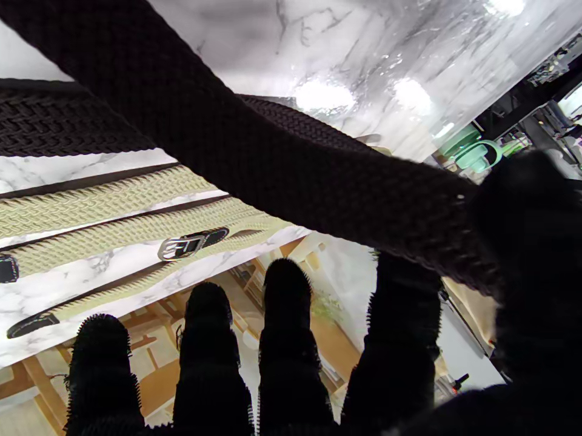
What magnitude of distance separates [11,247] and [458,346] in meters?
1.982

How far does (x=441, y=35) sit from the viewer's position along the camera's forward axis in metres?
0.287

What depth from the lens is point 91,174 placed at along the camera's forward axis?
0.594ft

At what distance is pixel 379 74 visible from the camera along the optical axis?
285mm

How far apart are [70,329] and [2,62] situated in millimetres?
348

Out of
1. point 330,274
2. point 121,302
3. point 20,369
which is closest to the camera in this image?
point 121,302

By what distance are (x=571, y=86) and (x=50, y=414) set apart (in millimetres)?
1077

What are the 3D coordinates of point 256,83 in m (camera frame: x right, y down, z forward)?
(-0.021, -0.081, 0.199)

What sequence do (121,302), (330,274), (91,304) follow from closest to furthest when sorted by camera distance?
(91,304) < (121,302) < (330,274)

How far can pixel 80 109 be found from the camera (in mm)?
135

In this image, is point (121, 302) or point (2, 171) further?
point (121, 302)

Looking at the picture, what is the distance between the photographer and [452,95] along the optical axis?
471 mm

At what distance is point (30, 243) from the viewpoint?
0.198 metres

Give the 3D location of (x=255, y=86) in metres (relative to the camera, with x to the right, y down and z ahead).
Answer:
(-0.022, -0.080, 0.202)

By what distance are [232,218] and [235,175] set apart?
0.252 meters

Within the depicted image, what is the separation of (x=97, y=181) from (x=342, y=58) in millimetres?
177

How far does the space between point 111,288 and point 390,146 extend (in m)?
0.419

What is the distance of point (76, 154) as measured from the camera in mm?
151

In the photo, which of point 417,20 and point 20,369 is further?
point 20,369

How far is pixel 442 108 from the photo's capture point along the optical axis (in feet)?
1.600

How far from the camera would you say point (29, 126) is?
12.8 centimetres

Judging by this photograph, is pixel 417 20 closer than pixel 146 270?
Yes

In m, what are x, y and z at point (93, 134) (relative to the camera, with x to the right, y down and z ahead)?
(-0.089, -0.038, 0.148)
